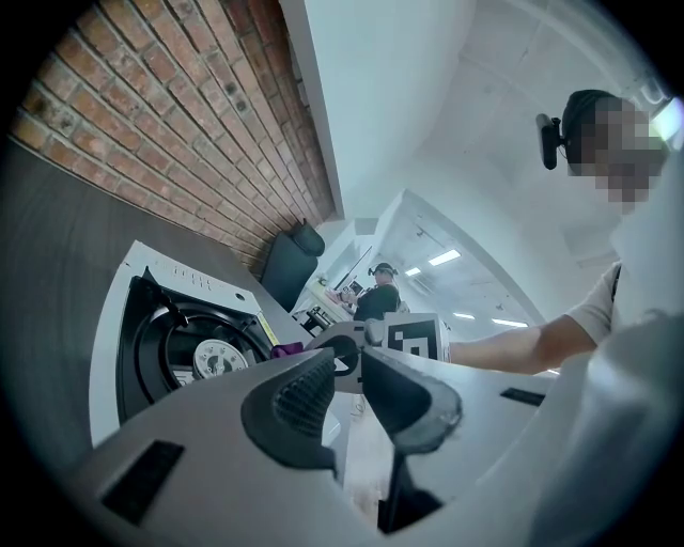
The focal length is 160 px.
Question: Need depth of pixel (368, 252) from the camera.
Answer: 8.9 feet, roughly.

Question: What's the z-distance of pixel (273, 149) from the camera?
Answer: 1.8 feet, roughly.

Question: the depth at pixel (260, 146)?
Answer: 1.6 feet from the camera.

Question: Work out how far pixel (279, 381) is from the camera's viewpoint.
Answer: Estimated at 0.2 feet.

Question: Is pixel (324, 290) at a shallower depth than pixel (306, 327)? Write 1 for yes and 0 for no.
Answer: 0

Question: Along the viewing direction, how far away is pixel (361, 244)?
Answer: 8.1 feet.

